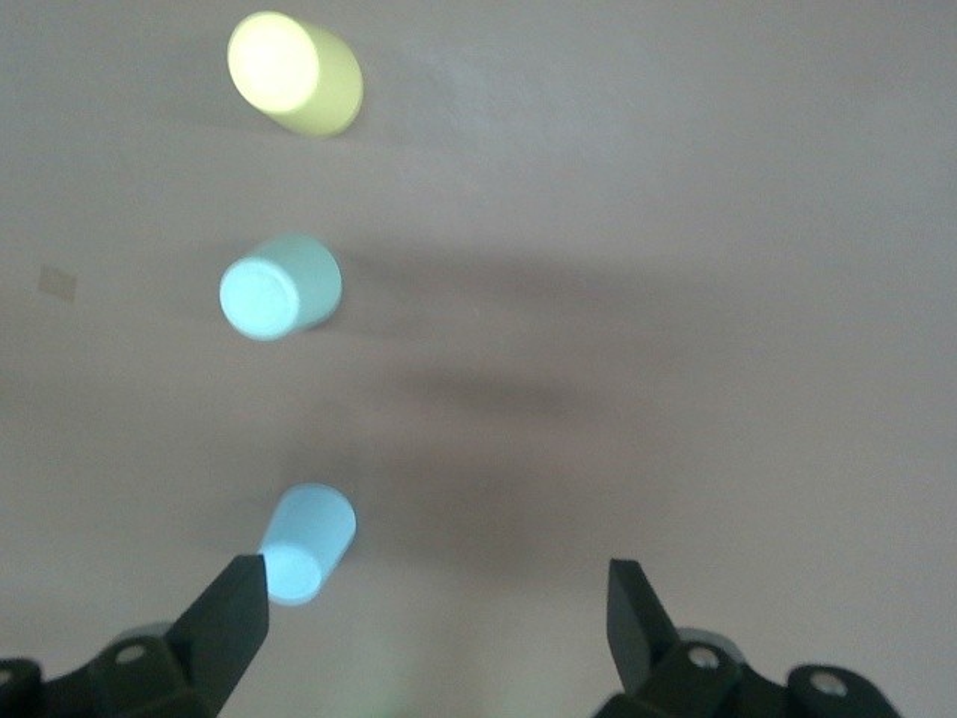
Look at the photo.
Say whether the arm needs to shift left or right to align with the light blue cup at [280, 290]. Left, that's it.
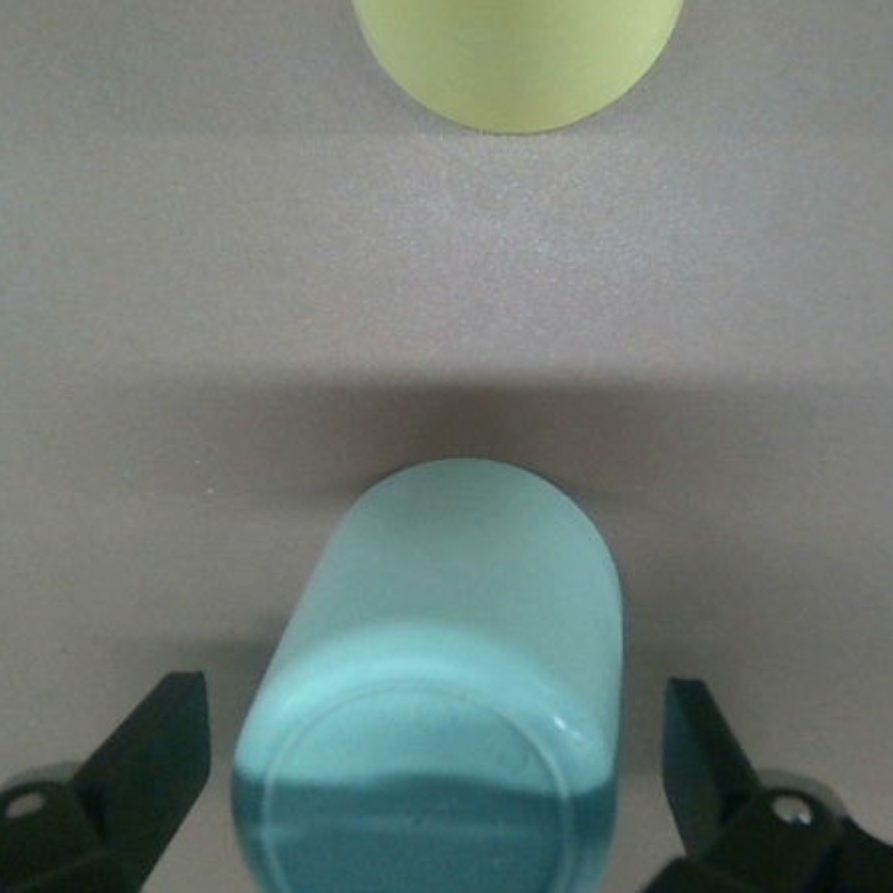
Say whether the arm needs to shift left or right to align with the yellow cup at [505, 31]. Right, that's it.
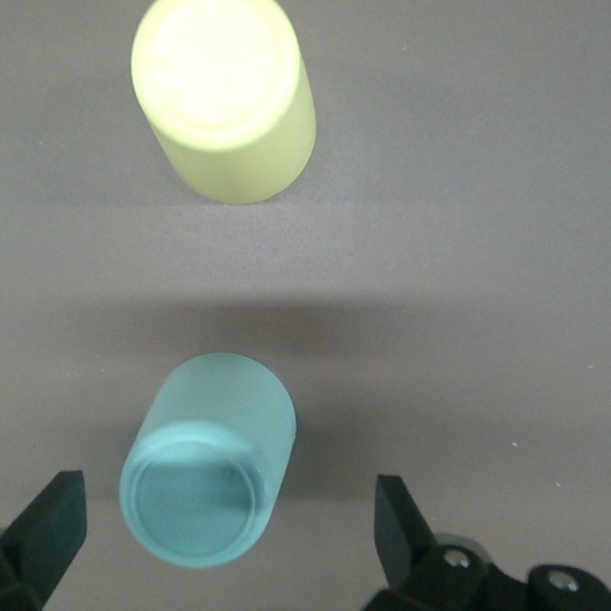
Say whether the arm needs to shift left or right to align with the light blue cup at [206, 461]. Left, that's it.
